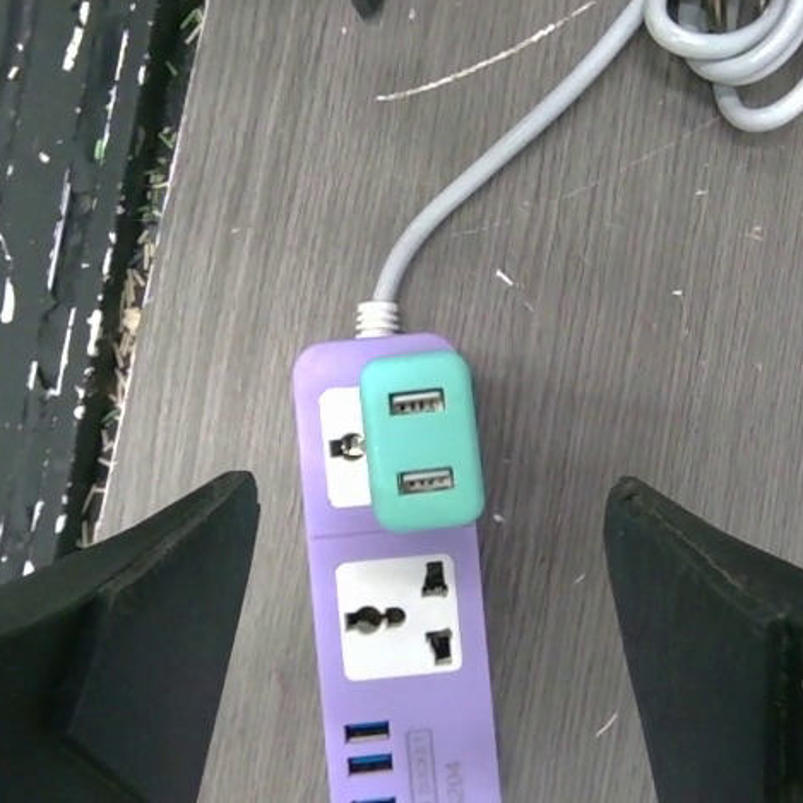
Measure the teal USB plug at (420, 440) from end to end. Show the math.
Physical span ≈ 3.9 cm
Opposite edges: (410, 355), (432, 528)
Apparent span = √((432 - 410)² + (528 - 355)²) = 174 px
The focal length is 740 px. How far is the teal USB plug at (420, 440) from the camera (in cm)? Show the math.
Depth = focal length · physical span / apparent span = 740 · 3.9 / 174 = 16.6 cm
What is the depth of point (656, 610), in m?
0.111
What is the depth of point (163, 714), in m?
0.102
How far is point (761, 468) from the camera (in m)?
0.244
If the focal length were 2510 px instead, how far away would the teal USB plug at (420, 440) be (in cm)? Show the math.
Depth = focal length · physical span / apparent span = 2510 · 3.9 / 174 = 56.3 cm
